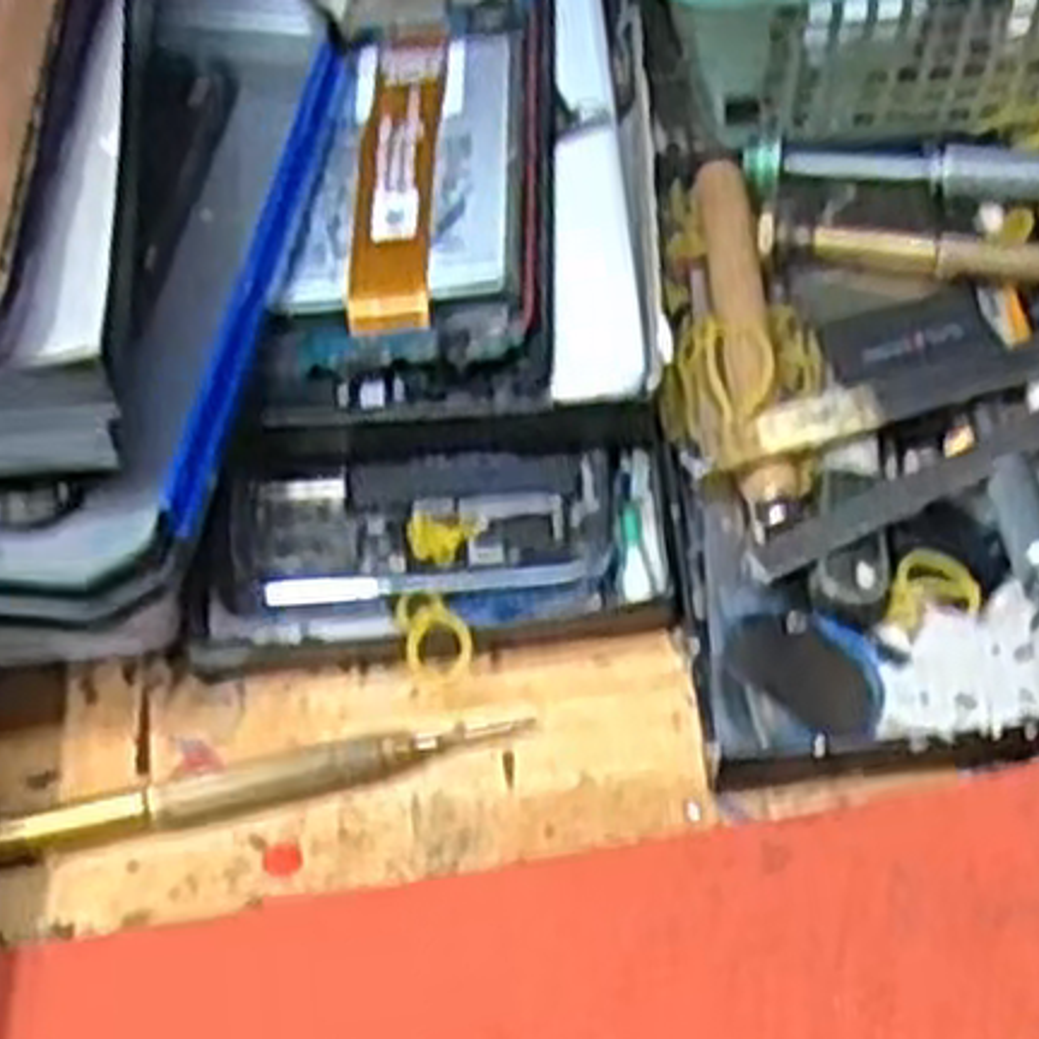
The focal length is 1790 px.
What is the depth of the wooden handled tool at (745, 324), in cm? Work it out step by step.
Edge pixels: (708, 159), (780, 524)
Actual span across the view: about 8.3 cm
Span in pixels = sqrt((780 - 708)^2 + (524 - 159)^2) = 372 px
Depth = focal length * actual span / span in pixels = 1790 * 8.3 / 372 = 39.9 cm
